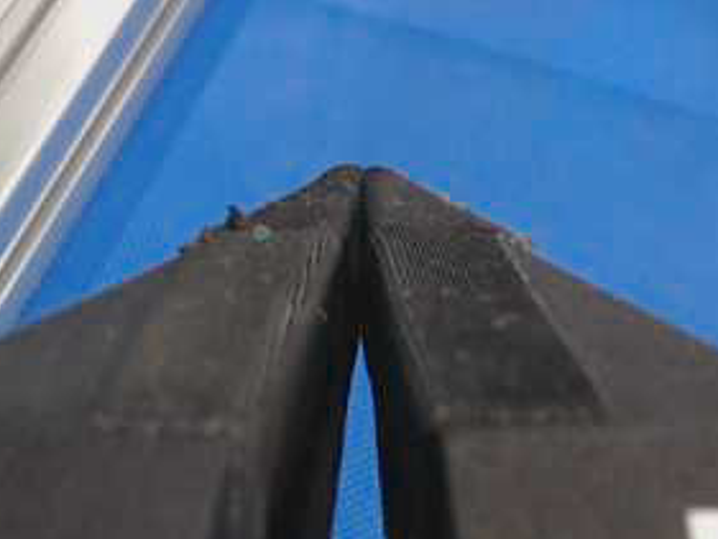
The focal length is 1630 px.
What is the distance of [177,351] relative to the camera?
0.297 feet

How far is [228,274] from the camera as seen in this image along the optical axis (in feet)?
0.357

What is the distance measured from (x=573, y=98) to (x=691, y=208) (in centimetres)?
3.2

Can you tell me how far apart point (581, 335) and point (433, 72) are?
0.214 metres

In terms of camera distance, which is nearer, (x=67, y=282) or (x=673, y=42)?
(x=67, y=282)

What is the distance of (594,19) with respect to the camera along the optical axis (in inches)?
12.41

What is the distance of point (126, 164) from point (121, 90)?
1.3 centimetres

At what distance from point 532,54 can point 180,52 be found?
6.7 centimetres

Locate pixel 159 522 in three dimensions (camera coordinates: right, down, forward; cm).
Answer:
(-0.8, 1.1, 6.9)

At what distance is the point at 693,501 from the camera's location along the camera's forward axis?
71 millimetres

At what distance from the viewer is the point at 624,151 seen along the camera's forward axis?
0.295 metres

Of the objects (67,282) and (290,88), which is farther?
(290,88)

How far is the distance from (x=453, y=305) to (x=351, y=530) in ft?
0.480

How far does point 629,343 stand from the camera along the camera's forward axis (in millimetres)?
92

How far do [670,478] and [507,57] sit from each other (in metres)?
0.240

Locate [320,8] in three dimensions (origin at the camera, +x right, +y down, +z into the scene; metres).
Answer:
(-0.007, -0.050, 0.313)

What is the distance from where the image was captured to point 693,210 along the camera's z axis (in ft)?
0.944

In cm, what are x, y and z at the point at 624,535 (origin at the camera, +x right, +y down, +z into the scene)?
(1.1, 1.1, 7.0)

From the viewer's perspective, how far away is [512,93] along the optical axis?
0.991 ft

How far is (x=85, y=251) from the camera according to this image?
0.904 feet
